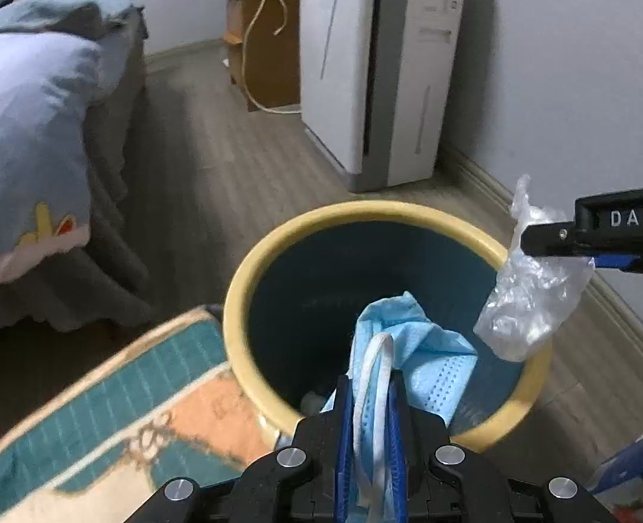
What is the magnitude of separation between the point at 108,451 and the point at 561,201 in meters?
0.78

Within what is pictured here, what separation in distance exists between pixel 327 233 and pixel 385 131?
1.619 feet

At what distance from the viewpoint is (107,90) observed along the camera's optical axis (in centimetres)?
55.7

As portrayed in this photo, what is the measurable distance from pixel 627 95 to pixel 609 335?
44.3 centimetres

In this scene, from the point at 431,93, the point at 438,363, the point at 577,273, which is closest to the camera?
the point at 438,363

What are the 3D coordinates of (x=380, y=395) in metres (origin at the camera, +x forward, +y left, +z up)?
(0.102, -0.017, -0.039)

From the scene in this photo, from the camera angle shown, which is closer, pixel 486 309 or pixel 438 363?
pixel 438 363

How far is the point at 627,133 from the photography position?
1.351 ft

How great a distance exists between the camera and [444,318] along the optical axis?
40.2 cm

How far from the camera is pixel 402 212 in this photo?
0.36 meters

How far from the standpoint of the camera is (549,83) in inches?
21.00

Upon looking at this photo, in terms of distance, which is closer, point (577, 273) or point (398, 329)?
point (398, 329)

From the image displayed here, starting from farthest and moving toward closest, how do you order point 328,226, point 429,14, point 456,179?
point 456,179 → point 429,14 → point 328,226

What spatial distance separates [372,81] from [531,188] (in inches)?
15.53

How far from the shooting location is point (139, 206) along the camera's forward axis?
2.820ft

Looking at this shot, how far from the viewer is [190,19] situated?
2236 millimetres

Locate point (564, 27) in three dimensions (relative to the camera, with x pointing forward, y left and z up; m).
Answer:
(0.447, -0.406, 0.436)

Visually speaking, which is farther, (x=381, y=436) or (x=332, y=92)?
(x=332, y=92)

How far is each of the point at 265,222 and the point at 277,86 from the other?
704 millimetres

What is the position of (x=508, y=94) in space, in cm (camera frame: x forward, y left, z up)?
(64.2, -37.5, 36.3)

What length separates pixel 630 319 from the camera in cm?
47.7

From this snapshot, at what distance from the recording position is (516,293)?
0.18 m

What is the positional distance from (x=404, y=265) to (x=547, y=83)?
496mm
